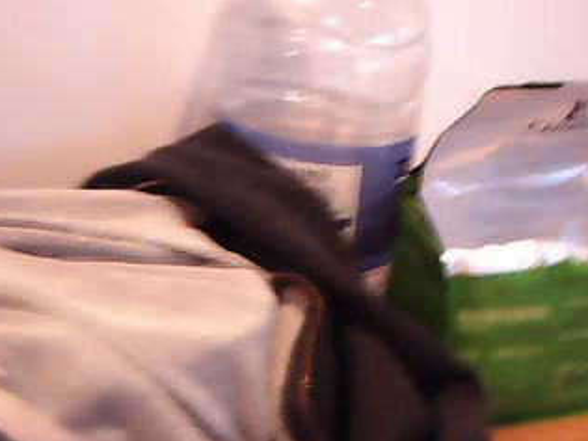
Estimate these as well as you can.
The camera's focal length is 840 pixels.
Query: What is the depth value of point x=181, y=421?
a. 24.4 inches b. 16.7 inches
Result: b.
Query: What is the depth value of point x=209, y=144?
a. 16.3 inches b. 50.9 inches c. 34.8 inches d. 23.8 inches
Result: d.
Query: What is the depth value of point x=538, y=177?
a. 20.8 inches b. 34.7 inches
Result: a.
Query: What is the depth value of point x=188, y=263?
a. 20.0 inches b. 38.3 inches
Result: a.
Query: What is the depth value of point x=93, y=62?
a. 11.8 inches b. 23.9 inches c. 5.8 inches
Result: b.
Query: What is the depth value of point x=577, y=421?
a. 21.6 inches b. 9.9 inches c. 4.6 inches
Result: a.
